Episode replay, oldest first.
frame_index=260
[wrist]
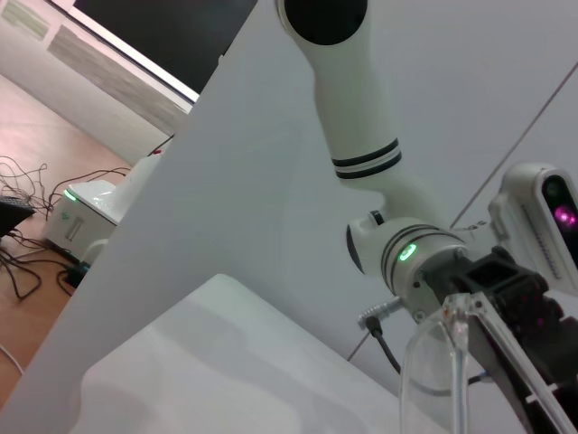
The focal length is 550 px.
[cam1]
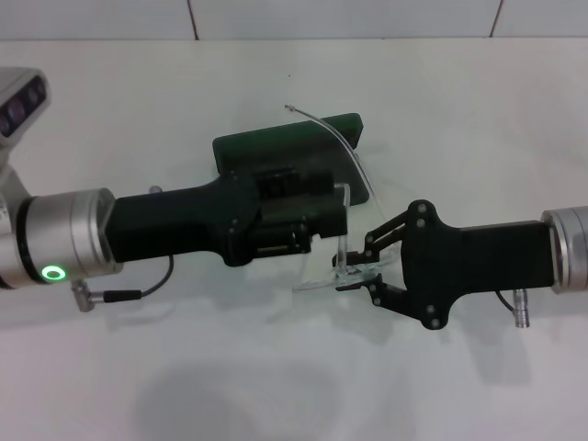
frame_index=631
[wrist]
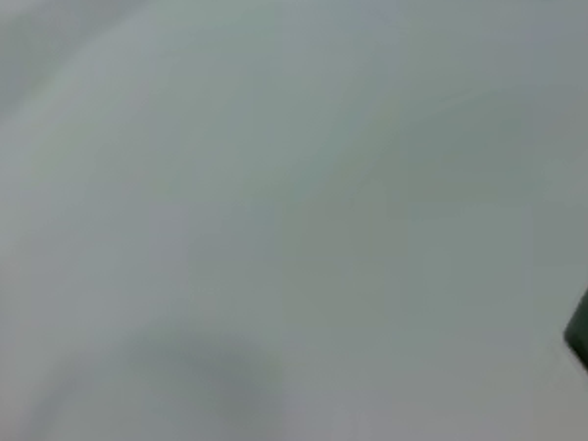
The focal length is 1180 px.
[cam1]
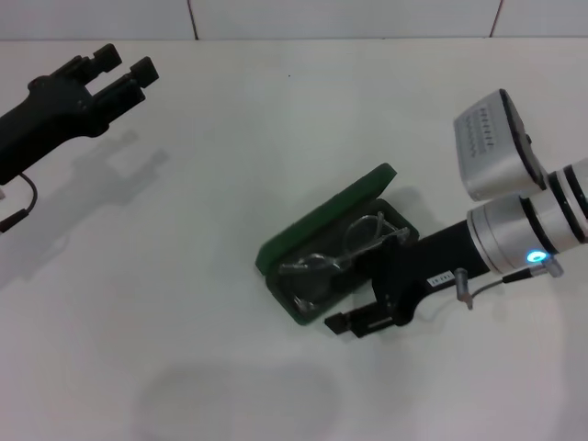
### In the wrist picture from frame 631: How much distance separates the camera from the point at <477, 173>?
36.6 centimetres

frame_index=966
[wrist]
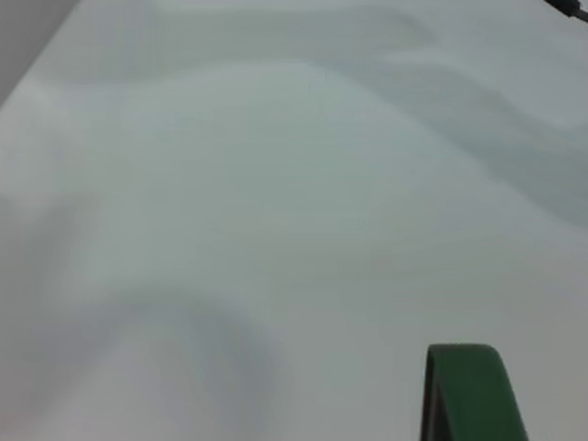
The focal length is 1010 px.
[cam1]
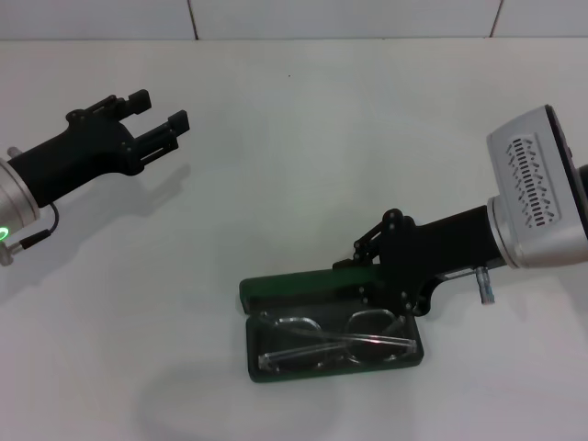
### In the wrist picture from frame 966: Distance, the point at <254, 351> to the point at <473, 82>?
25.0 centimetres

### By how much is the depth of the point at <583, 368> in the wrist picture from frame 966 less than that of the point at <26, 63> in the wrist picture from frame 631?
13.9 centimetres

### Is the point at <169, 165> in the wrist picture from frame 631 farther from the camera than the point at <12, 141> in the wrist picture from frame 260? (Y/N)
N

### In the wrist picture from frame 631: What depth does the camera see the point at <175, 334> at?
35.3 centimetres

